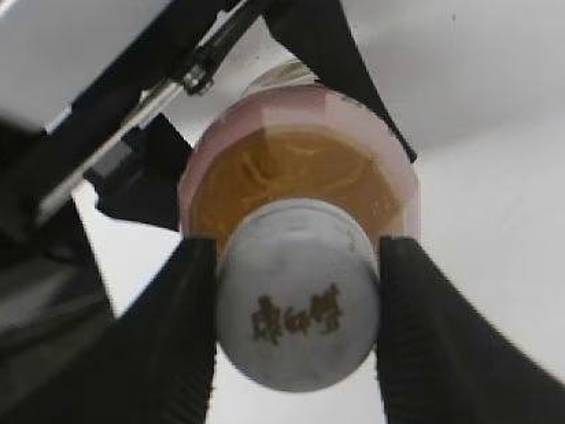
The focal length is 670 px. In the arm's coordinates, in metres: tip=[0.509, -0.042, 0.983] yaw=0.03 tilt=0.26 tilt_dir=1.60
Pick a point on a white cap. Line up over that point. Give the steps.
White cap: pixel (296, 312)
Where the gripper would land: (299, 290)
Error right in the picture ~ -0.001 m
Error up in the picture ~ 0.001 m
Picture right, in the arm's axes = (cos(yaw), sin(yaw)) = (cos(0.03), sin(0.03)) = (1.000, 0.030)
Picture up, in the arm's axes = (-sin(yaw), cos(yaw)) = (-0.030, 1.000)
Move = error right * picture right + error up * picture up = -0.001 * (1.000, 0.030) + 0.001 * (-0.030, 1.000) = (-0.001, 0.001) m
Target = tip + move = (0.509, -0.042) + (-0.001, 0.001) = (0.508, -0.041) m
Distance to move = sqrt((-0.001)**2 + 0.001**2) = 0.001 m
Lined up before the move (within 0.02 m)? 0.001 < 0.02, so yes
